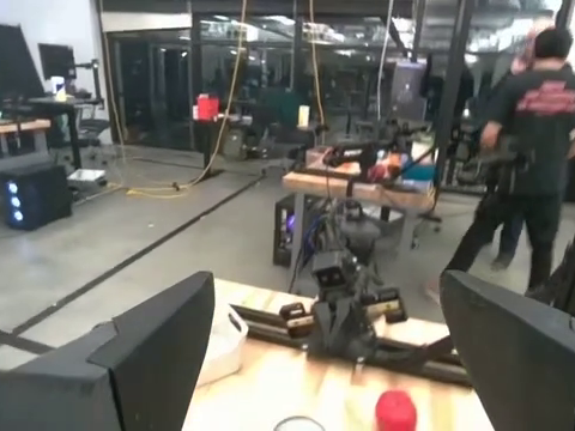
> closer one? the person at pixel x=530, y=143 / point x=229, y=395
Point x=229, y=395 is nearer.
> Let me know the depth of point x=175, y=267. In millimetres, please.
I'd say 2885 mm.
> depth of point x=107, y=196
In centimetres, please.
About 434.3 cm from the camera.
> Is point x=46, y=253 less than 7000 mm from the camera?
yes
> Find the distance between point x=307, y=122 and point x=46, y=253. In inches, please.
Approximately 111.8 in.
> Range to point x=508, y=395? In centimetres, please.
It's roughly 7.8 cm from the lens.
